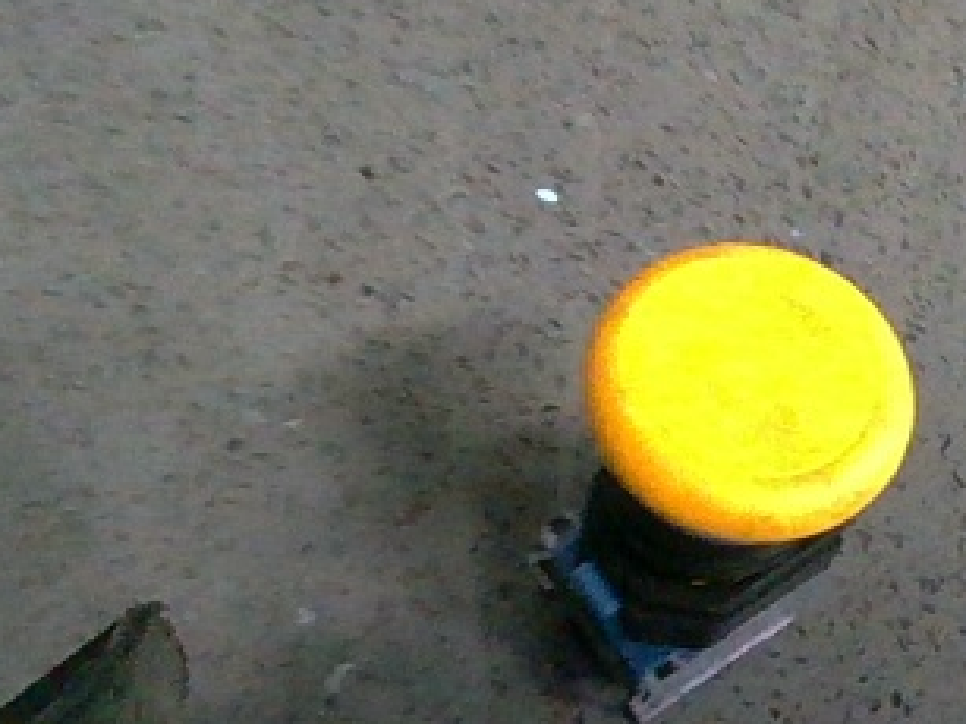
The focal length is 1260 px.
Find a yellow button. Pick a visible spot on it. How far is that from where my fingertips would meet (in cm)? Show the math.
Where the fingertips would meet: at (675, 657), depth ≈ 10.2 cm
Yellow button: at (750, 391), depth ≈ 13.3 cm
Ahead = object depth - fingertip depth = 13.3 - 10.2 = 3.1 cm
Right of the fingertips ≈ 1.1 cm
Down from the fingertips ≈ -2.1 cm
Total distance = sqrt(ahead^2 + right^2 + down^2) = sqrt(3.1^2 + 1.1^2 + (-2.1)^2) = 3.9 cm
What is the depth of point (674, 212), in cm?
24.4
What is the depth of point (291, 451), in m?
0.211
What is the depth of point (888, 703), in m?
0.193
